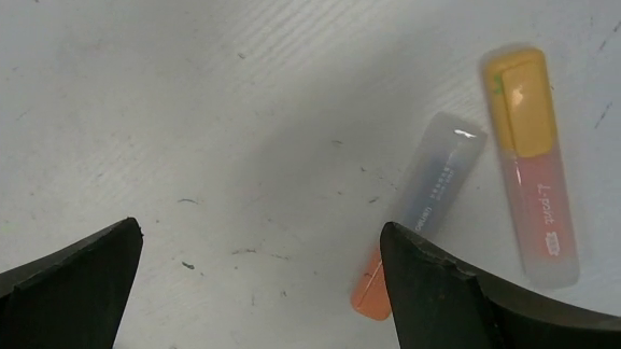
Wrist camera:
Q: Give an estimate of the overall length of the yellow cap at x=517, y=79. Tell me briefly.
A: 0.046 meters end to end.
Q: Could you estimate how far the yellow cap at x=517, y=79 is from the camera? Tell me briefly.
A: I'd estimate 0.178 meters.
